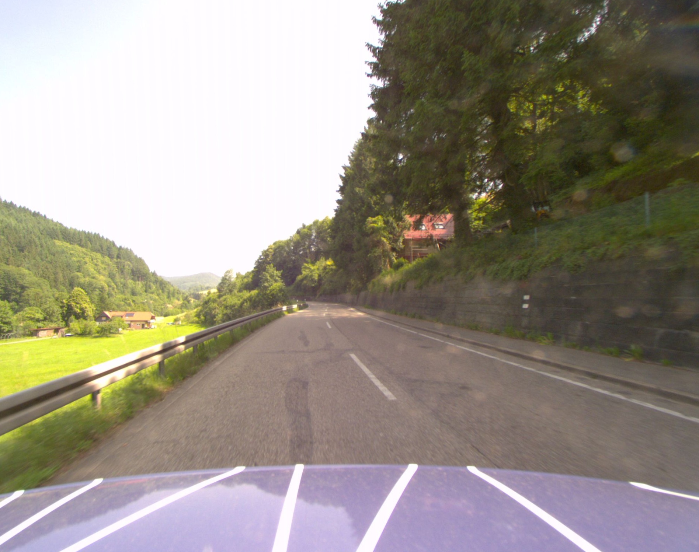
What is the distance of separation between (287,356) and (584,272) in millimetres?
7852

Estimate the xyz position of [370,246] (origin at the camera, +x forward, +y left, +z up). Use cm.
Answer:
(4496, -226, 373)

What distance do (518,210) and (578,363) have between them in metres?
9.23

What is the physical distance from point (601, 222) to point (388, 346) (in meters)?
6.81

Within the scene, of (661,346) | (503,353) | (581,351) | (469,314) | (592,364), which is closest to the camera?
(661,346)

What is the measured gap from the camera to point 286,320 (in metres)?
23.2

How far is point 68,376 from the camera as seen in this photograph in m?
38.2

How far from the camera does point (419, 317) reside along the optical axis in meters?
20.1

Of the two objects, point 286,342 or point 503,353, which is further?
point 286,342

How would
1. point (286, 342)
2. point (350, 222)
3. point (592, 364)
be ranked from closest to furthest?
point (592, 364), point (286, 342), point (350, 222)

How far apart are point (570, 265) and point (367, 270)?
41.4 meters

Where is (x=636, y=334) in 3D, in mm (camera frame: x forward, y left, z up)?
(7689, -5674, -1209)

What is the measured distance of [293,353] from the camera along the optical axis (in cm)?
969

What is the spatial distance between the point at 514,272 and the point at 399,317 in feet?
43.3

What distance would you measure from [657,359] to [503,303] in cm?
536

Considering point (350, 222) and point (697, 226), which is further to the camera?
point (350, 222)

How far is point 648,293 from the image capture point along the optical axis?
771 centimetres

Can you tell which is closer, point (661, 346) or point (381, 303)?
point (661, 346)

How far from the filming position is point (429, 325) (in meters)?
18.4

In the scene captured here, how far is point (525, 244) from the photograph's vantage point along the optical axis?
516 inches

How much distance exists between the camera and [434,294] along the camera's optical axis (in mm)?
19279

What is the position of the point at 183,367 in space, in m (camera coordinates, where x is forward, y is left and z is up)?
(6.83, 3.71, -2.01)

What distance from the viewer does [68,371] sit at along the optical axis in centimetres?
4221
